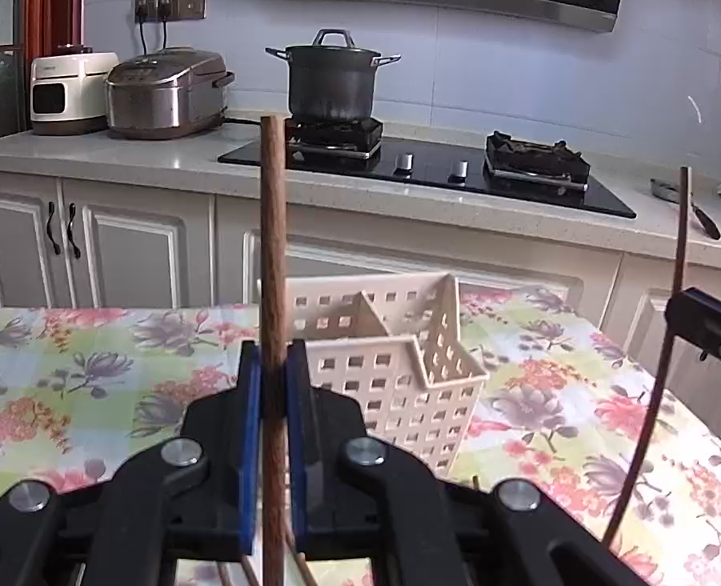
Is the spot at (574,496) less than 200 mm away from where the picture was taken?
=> No.
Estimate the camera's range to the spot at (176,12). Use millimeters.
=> 1239 mm.
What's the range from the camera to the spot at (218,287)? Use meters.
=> 0.948 m.
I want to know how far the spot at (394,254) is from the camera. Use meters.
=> 0.854 m.
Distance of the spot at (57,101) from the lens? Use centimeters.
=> 103.2 cm.
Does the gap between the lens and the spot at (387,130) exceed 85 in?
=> No.
